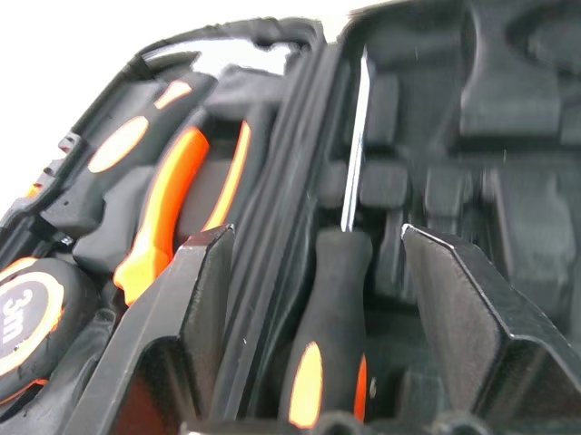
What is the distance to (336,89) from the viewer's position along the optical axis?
6.54 inches

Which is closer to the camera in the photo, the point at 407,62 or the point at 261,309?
the point at 261,309

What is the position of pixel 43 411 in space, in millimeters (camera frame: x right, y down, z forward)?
(-86, 67, 123)

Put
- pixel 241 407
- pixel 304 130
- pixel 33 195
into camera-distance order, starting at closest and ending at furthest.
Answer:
pixel 241 407, pixel 304 130, pixel 33 195

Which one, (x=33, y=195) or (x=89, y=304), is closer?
(x=89, y=304)

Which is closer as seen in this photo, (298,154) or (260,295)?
(260,295)

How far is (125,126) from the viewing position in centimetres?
19.2

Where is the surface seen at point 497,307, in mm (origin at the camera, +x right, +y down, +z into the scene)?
(36, 16, 63)

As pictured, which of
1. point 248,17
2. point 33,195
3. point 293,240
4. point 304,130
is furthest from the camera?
point 248,17

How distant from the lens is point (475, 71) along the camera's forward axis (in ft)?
0.485

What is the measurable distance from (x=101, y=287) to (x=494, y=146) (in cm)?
16.9

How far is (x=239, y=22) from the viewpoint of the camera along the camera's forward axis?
8.99 inches

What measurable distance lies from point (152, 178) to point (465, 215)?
0.129 metres

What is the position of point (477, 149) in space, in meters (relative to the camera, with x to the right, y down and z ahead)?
(0.073, -0.028, 0.140)

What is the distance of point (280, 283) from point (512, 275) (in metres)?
0.068

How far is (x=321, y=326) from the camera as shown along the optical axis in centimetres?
10.6

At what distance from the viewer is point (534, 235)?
105 millimetres

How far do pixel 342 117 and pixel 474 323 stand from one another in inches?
4.52

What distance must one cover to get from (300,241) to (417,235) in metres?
0.040

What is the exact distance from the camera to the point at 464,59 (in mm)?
163

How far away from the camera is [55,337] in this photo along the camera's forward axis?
134 millimetres

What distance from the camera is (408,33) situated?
0.184 m

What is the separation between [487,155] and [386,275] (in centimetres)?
6.7
